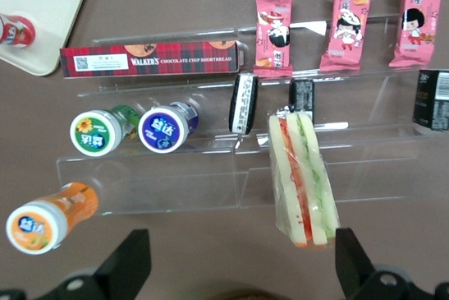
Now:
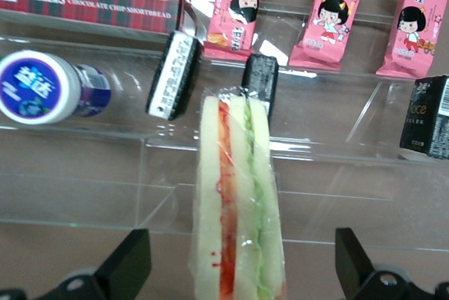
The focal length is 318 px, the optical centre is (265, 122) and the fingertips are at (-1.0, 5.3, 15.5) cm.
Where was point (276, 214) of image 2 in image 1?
[329, 188]
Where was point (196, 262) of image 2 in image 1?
[289, 222]
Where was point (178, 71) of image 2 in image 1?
[247, 101]
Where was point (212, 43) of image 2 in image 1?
[260, 66]
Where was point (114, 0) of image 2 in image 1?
[191, 55]
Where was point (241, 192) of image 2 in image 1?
[306, 179]
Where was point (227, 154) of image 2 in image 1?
[292, 155]
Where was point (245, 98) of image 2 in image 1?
[295, 113]
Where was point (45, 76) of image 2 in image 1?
[168, 122]
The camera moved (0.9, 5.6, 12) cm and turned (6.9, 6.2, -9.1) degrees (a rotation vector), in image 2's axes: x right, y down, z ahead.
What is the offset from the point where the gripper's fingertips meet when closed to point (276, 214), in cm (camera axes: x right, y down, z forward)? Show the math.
Same point in image 1: (329, 188)
Lens distortion: small
Without the rotation = (329, 188) rotated by (-6.9, -6.2, 9.1) degrees = (281, 235)
Parallax in y = 235 − 214 = 21 px
Pixels from centre = 235 − 122 = 113 px
Depth = (focal length × move down − pixels from centre × move ahead) / parallax = (318 × 5.6 − 113 × 12) / 21 = (1780.8 − 1356) / 21 = 424.8 / 21 = 20.2 cm
Right of the camera = (x − centre x) × depth / focal length = (276 − 265) × 20.2 / 318 = 0.7 cm
Down from the camera = (y − centre y) × depth / focal length = (214 − 122) × 20.2 / 318 = 5.8 cm
From the fingertips = (right, down, depth) − fingertips = (0.7, 5.8, 20.2) − (-1.0, 5.3, 15.5) = (1.7, 0.5, 4.7) cm
Would the fingertips close on that exact spot? no
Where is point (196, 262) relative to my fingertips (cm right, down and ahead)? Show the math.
Same point in image 1: (289, 222)
Lens distortion: small
Without the rotation = (289, 222) rotated by (-6.9, -6.2, 9.1) degrees = (235, 266)
Parallax in x = 235 − 196 = 39 px
Pixels from centre = 235 − 265 = -30 px
Depth = (focal length × move right − pixels from centre × move ahead) / parallax = (318 × 0.9 − (-30) × 12) / 39 = (286.2 − (-360)) / 39 = 646.2 / 39 = 16.6 cm
Right of the camera = (x − centre x) × depth / focal length = (196 − 265) × 16.6 / 318 = -3.6 cm
Down from the camera = (y − centre y) × depth / focal length = (262 − 122) × 16.6 / 318 = 7.3 cm
From the fingertips = (right, down, depth) − fingertips = (-3.6, 7.3, 16.6) − (-1.0, 5.3, 15.5) = (-2.6, 2.0, 1.1) cm
Would the fingertips close on that exact spot? no
